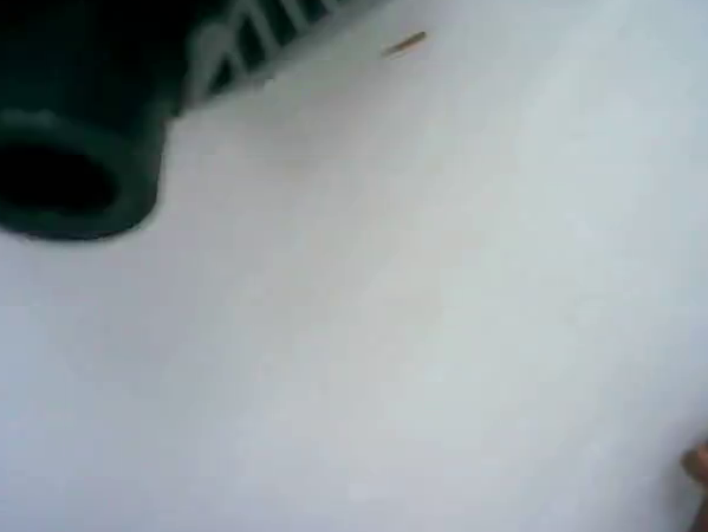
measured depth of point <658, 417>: 18.3 cm.
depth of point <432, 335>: 18.9 cm.
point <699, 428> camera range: 18.2 cm.
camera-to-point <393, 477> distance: 17.9 cm.
